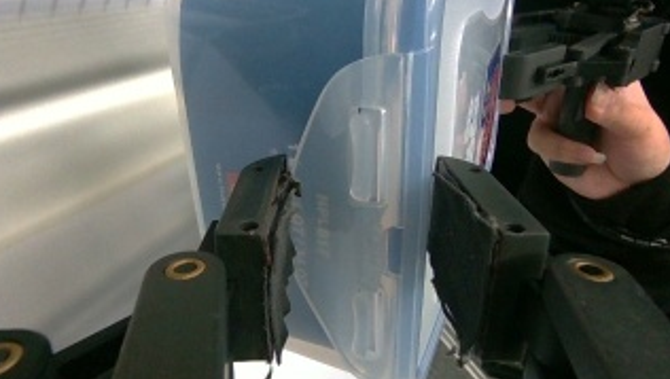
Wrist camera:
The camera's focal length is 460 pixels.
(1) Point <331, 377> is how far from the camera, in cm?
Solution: About 34.6 cm.
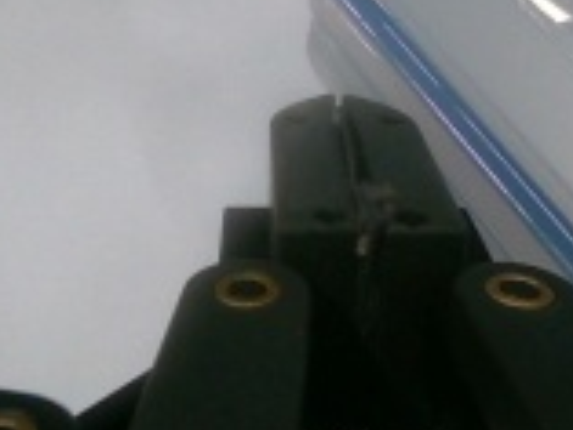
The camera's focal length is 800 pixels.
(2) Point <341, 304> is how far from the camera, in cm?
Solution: About 7.8 cm.
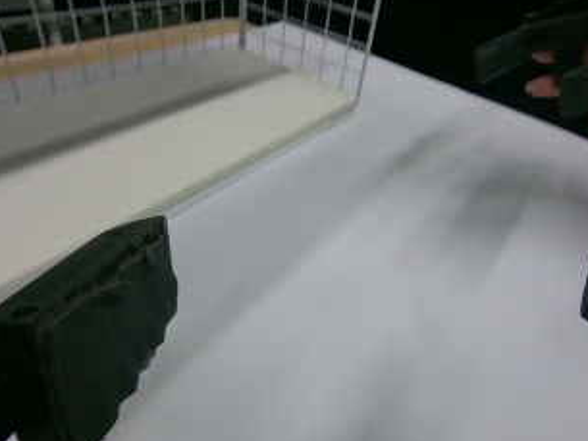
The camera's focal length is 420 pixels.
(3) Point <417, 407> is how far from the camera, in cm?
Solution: About 18.7 cm.
